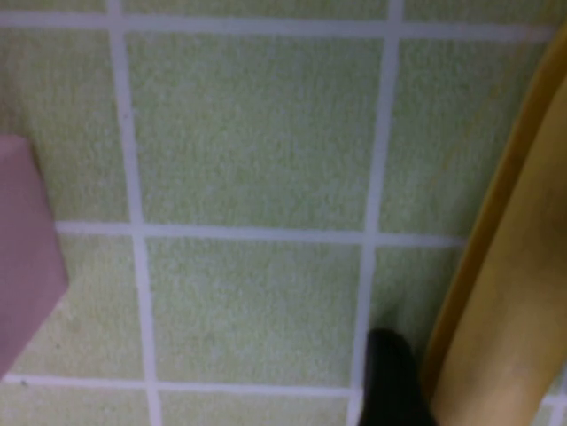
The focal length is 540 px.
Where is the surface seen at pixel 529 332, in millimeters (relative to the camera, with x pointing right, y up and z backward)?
(44, -19, -97)

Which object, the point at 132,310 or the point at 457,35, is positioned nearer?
the point at 457,35

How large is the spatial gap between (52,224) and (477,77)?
0.087 metres

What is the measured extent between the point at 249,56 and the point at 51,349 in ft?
0.264

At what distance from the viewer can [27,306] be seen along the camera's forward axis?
10.2 cm

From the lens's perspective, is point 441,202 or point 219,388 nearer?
point 441,202

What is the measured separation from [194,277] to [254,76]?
0.146 feet

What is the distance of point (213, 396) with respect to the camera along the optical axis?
5.10 inches

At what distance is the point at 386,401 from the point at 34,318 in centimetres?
6.7

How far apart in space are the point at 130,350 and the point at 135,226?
0.104 feet

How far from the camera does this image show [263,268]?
11.4 centimetres

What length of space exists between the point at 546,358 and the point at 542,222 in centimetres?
2.7

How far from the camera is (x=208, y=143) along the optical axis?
103 mm

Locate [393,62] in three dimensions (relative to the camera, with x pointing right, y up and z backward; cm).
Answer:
(2.0, 2.9, -9.6)

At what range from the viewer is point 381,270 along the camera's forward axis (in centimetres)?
11.4

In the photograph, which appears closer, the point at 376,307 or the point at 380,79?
the point at 380,79

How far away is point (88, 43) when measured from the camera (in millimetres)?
96

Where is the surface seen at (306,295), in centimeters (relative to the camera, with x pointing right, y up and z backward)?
(0.5, -1.6, -11.7)

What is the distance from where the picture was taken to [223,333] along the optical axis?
4.79 inches

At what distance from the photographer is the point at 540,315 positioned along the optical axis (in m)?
0.095

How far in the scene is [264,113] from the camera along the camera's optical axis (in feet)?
0.329
